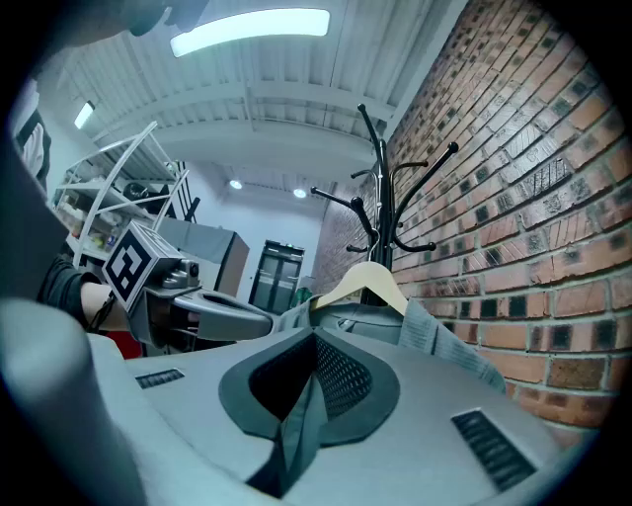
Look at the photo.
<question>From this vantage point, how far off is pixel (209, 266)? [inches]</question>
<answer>80.3 in</answer>
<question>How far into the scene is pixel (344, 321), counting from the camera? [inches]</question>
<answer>9.9 in</answer>
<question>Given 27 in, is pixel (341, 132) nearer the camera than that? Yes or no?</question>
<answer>No</answer>
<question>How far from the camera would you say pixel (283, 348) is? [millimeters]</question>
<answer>79 mm</answer>
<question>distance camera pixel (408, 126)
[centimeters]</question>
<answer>72.9 cm</answer>
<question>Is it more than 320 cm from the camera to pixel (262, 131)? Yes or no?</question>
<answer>No</answer>
